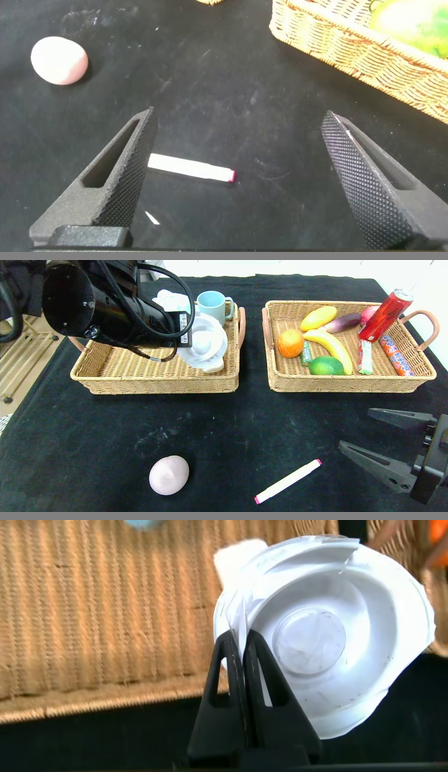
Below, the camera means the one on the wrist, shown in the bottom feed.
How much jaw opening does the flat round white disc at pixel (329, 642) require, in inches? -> I'd put it at 1.7 in.
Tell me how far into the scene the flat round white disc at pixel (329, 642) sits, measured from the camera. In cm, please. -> That's 13.6 cm.
